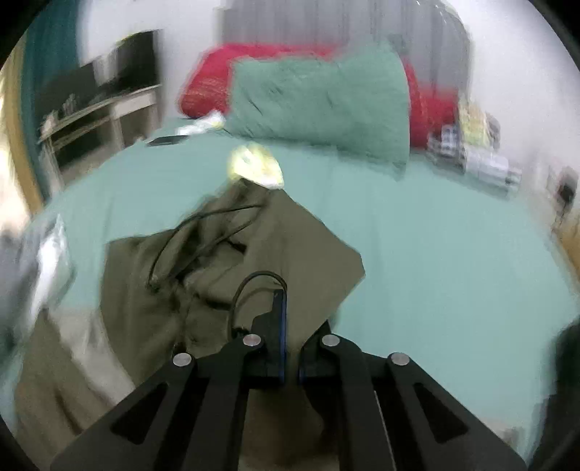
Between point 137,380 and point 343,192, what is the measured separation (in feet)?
1.29

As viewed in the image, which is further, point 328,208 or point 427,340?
point 328,208

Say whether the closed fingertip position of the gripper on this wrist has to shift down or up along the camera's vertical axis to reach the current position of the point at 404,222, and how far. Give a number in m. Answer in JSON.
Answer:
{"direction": "up", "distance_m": 0.066}

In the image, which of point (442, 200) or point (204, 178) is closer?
point (442, 200)

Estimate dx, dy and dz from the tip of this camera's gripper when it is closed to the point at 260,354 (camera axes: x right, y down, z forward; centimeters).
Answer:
(-1.1, 0.5, -5.6)

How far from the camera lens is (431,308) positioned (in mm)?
214

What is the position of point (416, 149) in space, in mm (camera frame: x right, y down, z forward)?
(410, -292, 585)

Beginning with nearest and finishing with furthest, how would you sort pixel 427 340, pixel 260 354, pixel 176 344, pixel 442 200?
pixel 260 354, pixel 176 344, pixel 427 340, pixel 442 200

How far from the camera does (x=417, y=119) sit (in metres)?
0.52

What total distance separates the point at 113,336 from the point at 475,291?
40.5 centimetres

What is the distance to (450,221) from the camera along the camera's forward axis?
1.076ft

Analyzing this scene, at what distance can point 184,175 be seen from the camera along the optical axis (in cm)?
46.0

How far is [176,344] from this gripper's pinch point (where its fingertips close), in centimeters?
8.9

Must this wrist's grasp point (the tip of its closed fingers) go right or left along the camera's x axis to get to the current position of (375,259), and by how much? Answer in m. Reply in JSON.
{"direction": "right", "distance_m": 0.112}

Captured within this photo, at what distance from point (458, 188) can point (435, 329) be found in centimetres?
40.7

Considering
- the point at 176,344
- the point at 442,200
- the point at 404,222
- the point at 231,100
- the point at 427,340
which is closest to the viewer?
the point at 176,344

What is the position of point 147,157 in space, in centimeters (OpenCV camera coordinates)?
(-45.9, -27.3, 58.9)

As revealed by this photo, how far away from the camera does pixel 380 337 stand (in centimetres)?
19.7

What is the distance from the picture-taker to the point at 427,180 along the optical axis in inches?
17.12

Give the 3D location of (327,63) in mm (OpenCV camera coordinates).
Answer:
(115, -511, 486)

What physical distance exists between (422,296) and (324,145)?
46.1cm

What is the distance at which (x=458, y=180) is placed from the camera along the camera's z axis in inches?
17.60

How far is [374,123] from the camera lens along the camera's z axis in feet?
1.52

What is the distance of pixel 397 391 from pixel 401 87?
2.005ft

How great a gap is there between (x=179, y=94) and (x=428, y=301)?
1792 millimetres

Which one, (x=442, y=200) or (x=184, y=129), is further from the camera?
(x=184, y=129)

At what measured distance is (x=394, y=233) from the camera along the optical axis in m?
0.31
